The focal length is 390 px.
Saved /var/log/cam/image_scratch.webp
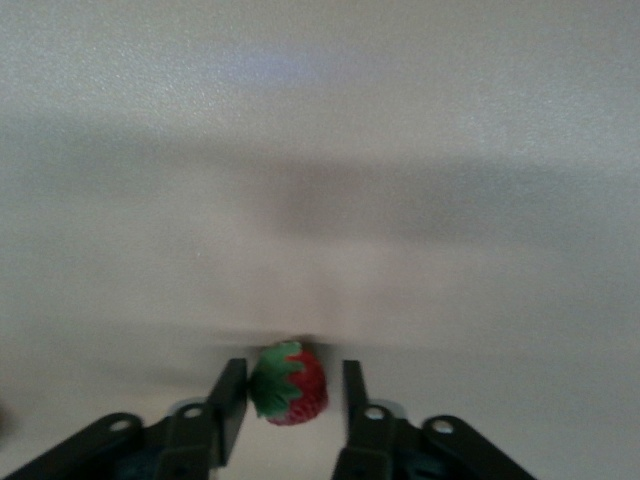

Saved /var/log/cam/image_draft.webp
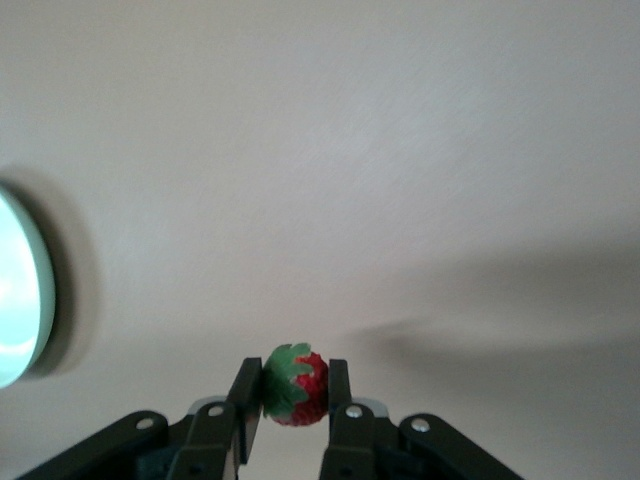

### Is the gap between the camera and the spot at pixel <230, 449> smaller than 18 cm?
Yes

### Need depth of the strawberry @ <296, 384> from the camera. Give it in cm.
14.4

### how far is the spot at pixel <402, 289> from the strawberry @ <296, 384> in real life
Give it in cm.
10.1

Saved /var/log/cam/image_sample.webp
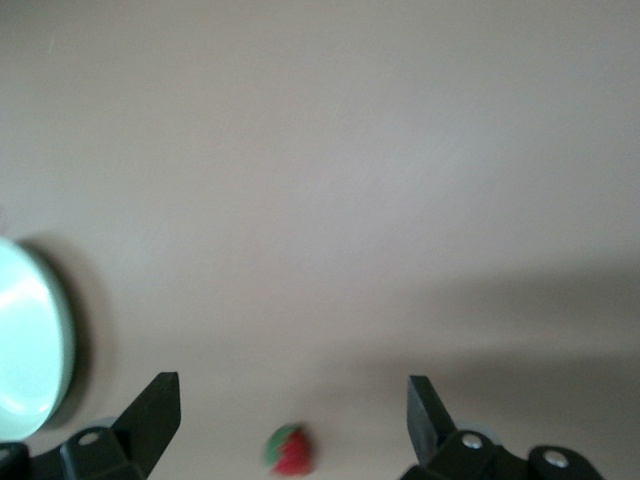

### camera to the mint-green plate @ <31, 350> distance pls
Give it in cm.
38.5

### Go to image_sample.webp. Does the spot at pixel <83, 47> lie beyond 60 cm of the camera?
No

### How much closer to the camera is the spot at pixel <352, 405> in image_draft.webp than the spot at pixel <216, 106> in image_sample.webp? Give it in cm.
17.4

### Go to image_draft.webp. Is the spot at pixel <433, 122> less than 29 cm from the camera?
Yes

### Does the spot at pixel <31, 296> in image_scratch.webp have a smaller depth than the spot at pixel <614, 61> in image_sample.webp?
Yes

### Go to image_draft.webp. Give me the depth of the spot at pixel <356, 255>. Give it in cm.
23.3

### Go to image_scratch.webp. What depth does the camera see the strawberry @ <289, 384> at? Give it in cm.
14.5

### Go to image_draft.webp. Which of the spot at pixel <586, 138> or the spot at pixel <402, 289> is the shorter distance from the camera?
spot at pixel <586, 138>

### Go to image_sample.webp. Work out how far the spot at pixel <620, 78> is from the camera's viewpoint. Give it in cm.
19.9

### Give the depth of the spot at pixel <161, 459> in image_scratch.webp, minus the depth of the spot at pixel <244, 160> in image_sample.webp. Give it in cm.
-19.7

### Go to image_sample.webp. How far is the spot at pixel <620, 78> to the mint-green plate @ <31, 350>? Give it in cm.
52.1

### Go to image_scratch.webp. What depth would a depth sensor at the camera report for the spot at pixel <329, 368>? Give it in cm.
16.8

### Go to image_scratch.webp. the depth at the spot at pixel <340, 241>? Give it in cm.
15.3

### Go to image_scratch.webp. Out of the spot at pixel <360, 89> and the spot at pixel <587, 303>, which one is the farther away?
spot at pixel <587, 303>

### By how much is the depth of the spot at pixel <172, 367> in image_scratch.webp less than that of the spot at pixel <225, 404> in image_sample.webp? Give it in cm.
13.9

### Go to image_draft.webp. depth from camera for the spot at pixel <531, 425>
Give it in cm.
20.6

